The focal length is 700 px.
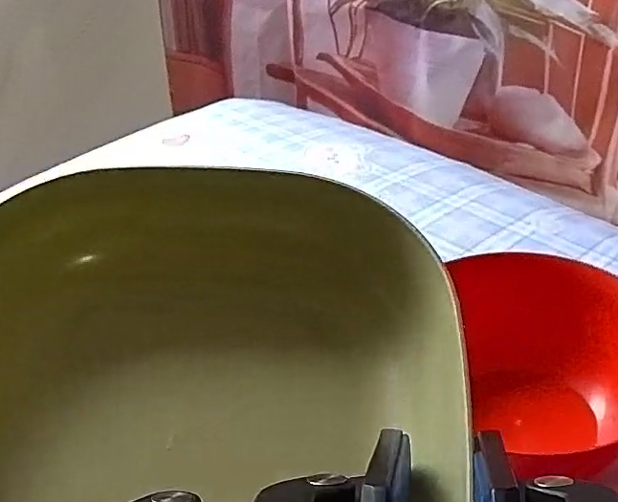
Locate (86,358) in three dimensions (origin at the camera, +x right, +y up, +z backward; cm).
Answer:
(-6.1, -2.8, -18.7)

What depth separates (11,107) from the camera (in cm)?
115.5

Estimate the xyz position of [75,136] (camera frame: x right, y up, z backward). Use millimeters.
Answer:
(-418, 201, -1211)

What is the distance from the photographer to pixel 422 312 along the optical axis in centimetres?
17.0

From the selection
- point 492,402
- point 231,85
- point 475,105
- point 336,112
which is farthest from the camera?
point 231,85

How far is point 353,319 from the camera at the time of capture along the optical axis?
183 millimetres

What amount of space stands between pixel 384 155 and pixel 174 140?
0.587ft

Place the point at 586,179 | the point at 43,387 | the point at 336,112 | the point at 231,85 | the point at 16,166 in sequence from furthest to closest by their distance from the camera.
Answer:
the point at 16,166 > the point at 231,85 > the point at 336,112 > the point at 586,179 > the point at 43,387

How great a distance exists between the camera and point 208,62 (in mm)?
965

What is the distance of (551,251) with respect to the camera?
41.0cm

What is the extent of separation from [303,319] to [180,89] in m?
0.932

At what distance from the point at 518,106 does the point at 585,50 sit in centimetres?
8.8

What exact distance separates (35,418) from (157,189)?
0.226 ft

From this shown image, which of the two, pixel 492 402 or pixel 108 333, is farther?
pixel 492 402

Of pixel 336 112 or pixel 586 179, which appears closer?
pixel 586 179

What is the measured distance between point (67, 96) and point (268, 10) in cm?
51.1

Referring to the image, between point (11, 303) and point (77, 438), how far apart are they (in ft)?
0.141

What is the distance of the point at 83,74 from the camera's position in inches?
45.77

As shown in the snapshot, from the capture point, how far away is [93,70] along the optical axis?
1.162 meters

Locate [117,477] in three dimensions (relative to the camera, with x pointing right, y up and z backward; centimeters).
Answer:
(-4.9, -5.5, -16.7)

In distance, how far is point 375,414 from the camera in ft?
0.557

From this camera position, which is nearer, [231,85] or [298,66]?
[298,66]

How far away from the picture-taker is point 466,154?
0.635m
